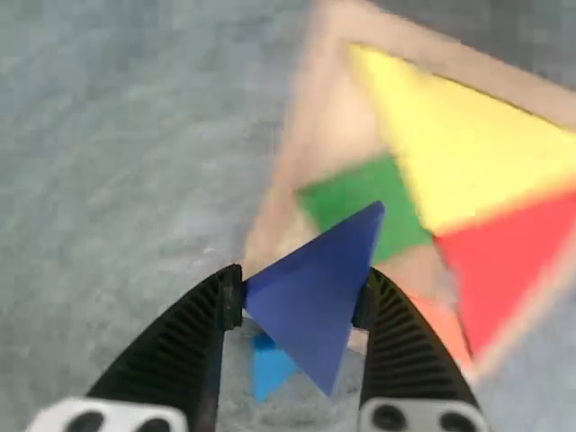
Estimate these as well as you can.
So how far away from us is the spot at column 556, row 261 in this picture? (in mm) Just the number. 166
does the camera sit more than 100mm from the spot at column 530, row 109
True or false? true
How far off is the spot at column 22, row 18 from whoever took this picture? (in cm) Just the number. 12.3
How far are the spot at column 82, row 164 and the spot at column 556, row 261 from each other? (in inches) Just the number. 7.4
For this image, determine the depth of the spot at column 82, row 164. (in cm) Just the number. 14.6
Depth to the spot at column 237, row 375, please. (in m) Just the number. 0.198
